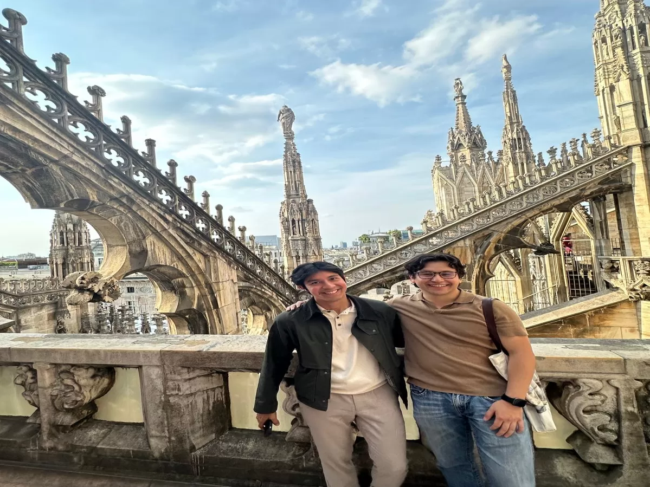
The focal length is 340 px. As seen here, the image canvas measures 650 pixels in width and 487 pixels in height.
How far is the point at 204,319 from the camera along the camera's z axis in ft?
27.6

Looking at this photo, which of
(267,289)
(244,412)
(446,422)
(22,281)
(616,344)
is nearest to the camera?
(446,422)

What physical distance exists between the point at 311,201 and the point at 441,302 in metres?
11.8

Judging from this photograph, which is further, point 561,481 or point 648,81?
point 648,81

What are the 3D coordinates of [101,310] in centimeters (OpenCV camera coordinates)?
(-1270, 379, 1935)

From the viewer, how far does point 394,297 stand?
2.03m

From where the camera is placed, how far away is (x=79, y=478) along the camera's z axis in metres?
2.32

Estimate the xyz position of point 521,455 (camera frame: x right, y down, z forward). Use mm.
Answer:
(922, 996, 1600)

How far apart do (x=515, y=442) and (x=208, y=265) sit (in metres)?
7.66

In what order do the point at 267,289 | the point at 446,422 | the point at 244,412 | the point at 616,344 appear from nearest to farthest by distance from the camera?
the point at 446,422 < the point at 616,344 < the point at 244,412 < the point at 267,289

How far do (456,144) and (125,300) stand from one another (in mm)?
40894

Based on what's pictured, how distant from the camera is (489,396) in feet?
5.43

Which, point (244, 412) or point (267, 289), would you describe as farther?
point (267, 289)

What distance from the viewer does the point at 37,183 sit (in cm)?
570

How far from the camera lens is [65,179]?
19.1 feet

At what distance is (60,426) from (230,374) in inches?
49.2

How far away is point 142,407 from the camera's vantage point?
238 cm

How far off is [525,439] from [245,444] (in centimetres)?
176

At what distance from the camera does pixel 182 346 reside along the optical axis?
238 cm

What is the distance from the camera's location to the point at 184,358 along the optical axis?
2.29 meters

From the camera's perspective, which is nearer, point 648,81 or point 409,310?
point 409,310

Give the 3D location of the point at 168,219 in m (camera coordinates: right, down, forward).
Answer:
(-3.39, -0.51, 7.38)

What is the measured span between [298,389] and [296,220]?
11522mm
